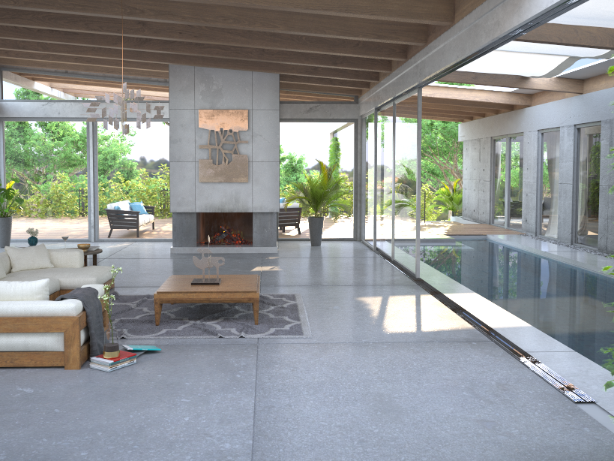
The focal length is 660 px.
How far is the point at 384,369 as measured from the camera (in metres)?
5.29

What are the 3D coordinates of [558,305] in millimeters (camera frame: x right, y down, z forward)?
(3039, 897, 8114)

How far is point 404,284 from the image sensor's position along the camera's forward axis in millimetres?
9186

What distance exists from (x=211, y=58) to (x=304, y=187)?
12.0 feet

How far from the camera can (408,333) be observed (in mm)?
6426

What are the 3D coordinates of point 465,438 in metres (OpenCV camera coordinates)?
(0.93, 1.21, 3.95)

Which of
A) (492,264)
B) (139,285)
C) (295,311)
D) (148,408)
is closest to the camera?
(148,408)

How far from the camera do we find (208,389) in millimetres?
4778

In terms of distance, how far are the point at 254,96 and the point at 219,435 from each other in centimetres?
909

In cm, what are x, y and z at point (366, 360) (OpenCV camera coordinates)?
(49, 107, 554)

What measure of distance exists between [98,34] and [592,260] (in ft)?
29.5

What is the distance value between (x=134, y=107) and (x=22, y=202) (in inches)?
292

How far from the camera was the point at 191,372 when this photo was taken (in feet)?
17.0

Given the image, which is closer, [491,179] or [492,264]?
[492,264]

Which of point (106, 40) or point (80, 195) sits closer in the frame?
point (106, 40)

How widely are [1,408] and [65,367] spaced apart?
0.84 meters

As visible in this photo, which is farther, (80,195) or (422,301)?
(80,195)

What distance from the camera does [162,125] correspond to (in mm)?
14310

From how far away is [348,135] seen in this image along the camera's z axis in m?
14.6

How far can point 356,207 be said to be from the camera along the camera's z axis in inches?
578

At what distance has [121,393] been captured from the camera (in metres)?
4.67

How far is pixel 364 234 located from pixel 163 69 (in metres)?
5.31

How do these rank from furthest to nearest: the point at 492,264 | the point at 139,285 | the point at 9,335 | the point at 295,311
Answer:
the point at 492,264 > the point at 139,285 > the point at 295,311 > the point at 9,335
